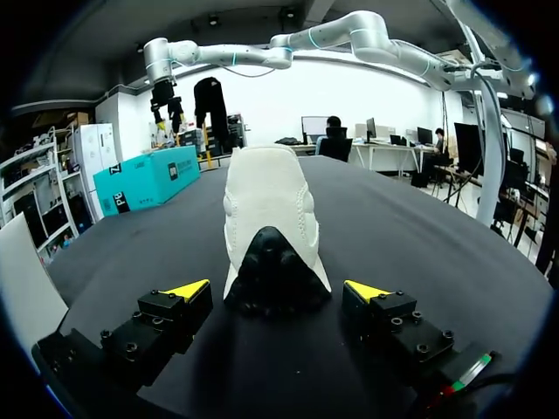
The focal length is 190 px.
depth at the surface at 362,71 ... 2.72 metres.
the surface at 391,215 depth (from camera) ... 0.27 metres.
the surface at 188,247 depth (from camera) ... 0.24 metres.
z offset the surface at 380,110 from the surface at 176,168 ... 2.50 metres.
depth to the surface at 189,86 ... 2.58 metres.
camera-to-surface at 330,92 distance ... 2.88 metres.
the surface at 330,92 to the surface at 189,86 dist ... 2.69 metres.
the surface at 380,110–the surface at 362,71 distance ... 0.96 metres.
